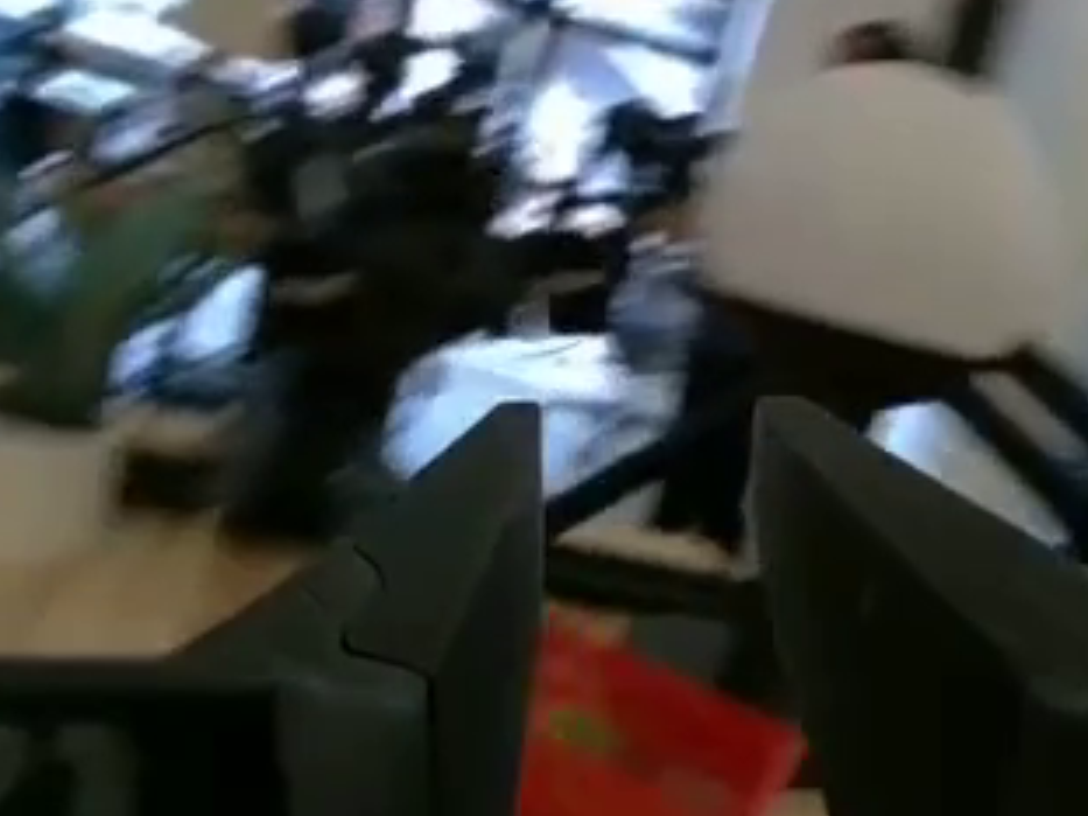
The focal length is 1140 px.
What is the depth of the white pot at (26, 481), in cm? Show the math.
True size ≈ 7.5 cm
Edges: (5, 563), (34, 426)
Size in the image = √((34 - 5)² + (563 - 426)²) = 140 px
Depth = focal length · true size / size in the image = 1140 · 7.5 / 140 = 61.1 cm
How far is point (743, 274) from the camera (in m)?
0.631
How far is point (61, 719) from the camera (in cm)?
3.5
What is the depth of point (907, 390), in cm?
63.6
